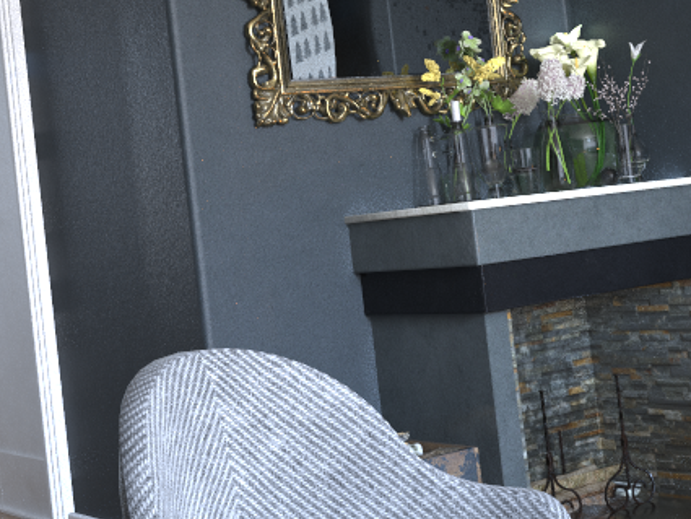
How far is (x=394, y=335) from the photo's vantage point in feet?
14.0

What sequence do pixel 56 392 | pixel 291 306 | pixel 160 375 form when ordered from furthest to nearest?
pixel 56 392, pixel 291 306, pixel 160 375

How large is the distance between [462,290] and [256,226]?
0.64 metres

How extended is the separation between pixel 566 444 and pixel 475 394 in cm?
85

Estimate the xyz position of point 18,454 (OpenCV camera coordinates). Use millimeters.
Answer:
(-1217, 724, 5480)

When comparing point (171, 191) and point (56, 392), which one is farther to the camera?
point (56, 392)

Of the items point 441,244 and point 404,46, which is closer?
point 441,244

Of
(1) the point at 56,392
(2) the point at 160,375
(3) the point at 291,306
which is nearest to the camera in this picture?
(2) the point at 160,375

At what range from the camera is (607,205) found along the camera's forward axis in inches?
162

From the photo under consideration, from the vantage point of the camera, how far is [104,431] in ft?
15.5

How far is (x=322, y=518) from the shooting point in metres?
1.94

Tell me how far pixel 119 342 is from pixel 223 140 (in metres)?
0.82

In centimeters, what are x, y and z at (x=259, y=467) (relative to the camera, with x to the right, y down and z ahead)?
(-11, 27, 190)

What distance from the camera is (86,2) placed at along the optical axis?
4.50 m

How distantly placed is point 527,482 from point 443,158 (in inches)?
43.6

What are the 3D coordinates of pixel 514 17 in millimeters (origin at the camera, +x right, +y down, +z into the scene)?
(556, -796, 4685)

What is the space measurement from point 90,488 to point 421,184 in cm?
153

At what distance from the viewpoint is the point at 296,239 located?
4239 millimetres

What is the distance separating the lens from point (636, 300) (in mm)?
4589

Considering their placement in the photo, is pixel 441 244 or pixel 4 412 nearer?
pixel 441 244

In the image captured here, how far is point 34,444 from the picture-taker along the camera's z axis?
5.34m

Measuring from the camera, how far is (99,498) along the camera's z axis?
189 inches

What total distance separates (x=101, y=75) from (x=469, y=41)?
1.15m
